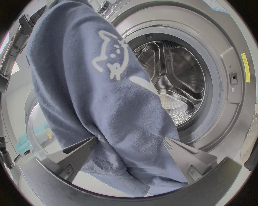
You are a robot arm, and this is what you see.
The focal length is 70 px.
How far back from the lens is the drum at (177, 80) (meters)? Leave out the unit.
0.33

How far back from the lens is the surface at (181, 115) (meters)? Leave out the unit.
0.37

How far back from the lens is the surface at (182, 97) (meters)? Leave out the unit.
0.35

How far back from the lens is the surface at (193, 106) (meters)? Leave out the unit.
0.33

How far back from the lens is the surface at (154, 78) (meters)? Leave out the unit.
0.40

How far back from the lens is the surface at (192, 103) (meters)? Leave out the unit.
0.32

